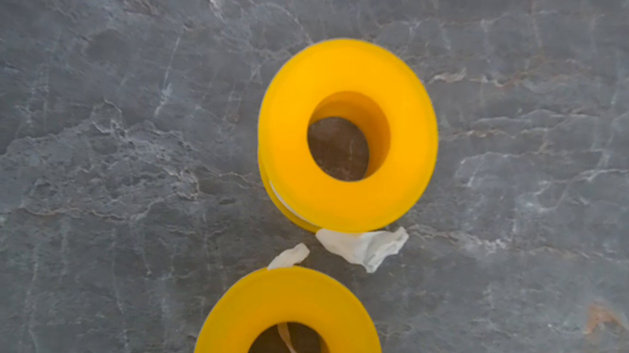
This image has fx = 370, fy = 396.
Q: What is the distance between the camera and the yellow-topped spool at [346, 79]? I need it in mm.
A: The yellow-topped spool at [346, 79] lies at roughly 117 millimetres from the camera.
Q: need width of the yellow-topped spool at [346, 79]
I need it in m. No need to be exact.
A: In reality, the yellow-topped spool at [346, 79] is 0.06 metres wide.
